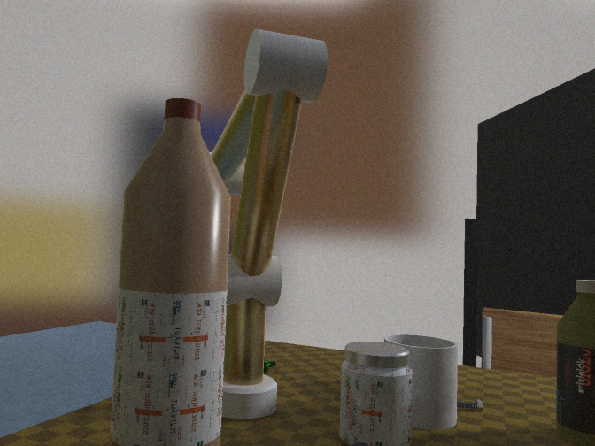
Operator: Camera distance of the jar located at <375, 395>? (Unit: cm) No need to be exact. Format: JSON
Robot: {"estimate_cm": 45}
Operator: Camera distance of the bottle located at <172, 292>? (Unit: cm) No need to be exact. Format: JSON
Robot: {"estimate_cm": 35}
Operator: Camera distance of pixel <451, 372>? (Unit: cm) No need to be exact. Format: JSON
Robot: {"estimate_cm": 54}
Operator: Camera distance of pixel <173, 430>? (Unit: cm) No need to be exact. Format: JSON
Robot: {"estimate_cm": 34}
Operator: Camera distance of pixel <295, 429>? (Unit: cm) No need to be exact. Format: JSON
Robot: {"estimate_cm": 51}
